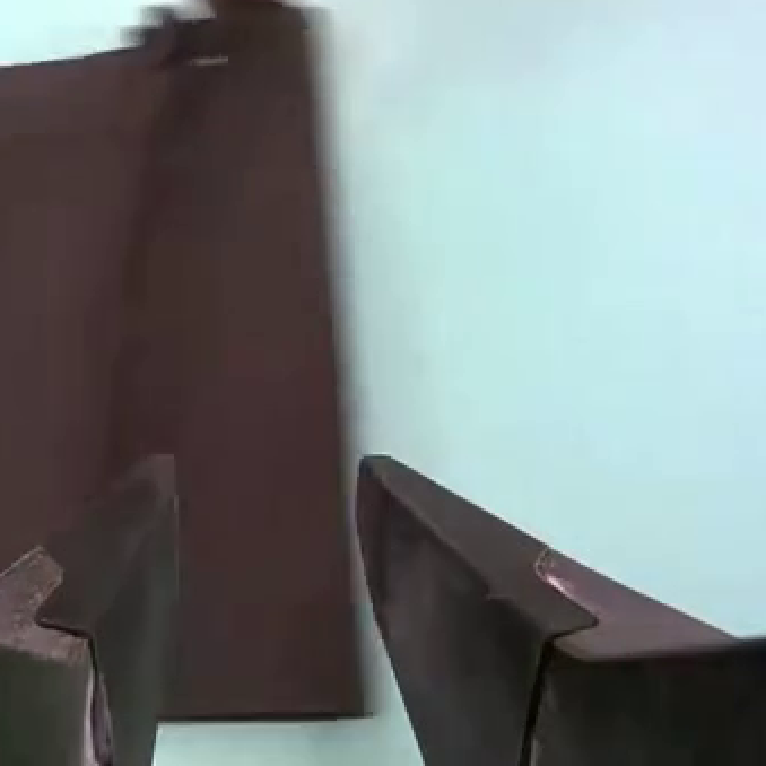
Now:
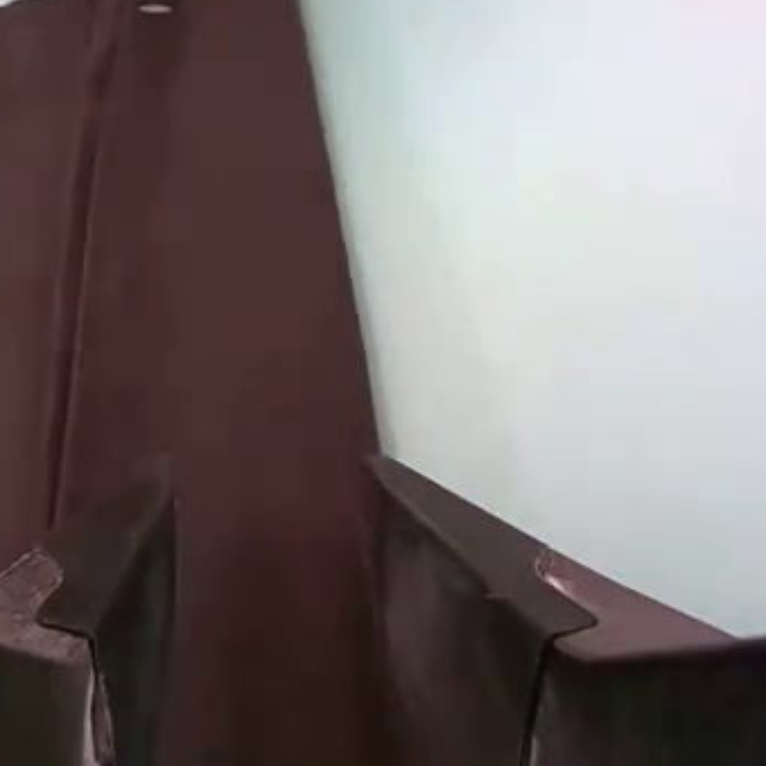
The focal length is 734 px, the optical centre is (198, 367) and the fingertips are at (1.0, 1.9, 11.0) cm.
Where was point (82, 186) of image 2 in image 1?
[139, 221]
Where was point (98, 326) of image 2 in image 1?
[139, 344]
